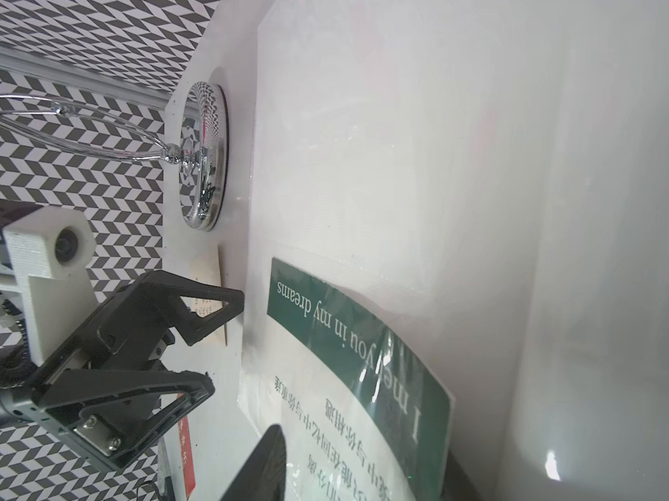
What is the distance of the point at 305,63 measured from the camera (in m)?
0.173

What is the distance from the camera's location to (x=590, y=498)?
70 mm

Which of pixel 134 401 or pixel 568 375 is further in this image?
pixel 134 401

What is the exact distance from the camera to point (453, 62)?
0.322 feet

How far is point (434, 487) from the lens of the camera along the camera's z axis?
0.071 m

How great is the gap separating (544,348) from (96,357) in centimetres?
24.2

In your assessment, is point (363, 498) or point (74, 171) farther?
point (74, 171)

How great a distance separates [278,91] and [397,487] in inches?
7.98

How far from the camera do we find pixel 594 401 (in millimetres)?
70

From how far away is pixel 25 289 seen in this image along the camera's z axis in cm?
16.6

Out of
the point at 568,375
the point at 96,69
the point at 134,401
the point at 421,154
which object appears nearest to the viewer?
the point at 568,375

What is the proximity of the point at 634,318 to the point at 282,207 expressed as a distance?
15.8cm

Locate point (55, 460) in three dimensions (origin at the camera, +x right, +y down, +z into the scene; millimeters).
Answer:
(-641, 449, 656)

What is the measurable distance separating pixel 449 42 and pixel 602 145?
0.055 m

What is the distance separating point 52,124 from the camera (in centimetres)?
59.4

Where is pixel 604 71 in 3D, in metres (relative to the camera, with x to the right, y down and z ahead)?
(0.056, -0.035, 0.069)

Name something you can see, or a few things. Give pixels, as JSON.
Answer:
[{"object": "green band", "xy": [342, 338]}]

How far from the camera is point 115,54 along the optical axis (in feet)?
1.715
